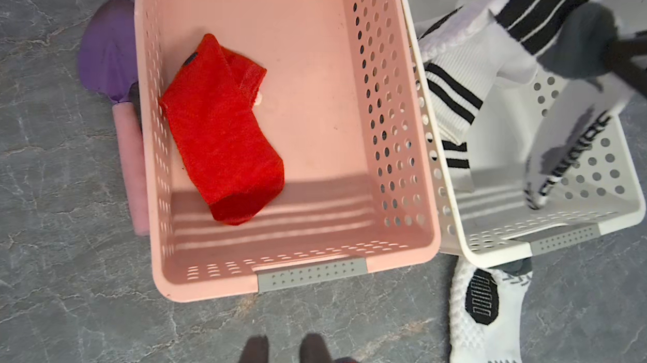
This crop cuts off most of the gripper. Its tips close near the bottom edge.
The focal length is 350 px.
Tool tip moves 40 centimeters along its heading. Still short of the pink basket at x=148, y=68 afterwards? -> no
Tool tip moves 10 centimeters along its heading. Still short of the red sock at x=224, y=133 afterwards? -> yes
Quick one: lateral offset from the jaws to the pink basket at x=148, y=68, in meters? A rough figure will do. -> 0.09 meters left
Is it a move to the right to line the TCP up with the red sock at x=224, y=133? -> no
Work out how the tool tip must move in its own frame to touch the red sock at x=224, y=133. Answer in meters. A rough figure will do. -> 0.05 meters left, 0.03 meters down, 0.21 meters forward
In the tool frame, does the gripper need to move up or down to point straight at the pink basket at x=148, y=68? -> up
